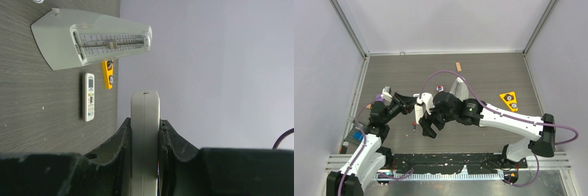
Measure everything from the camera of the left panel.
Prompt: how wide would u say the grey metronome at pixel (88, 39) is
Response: 10.0 cm.

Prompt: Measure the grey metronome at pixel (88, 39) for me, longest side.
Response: 20.2 cm.

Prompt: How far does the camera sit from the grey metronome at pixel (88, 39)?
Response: 32.3 cm.

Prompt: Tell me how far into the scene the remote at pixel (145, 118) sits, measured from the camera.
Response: 11.4 cm.

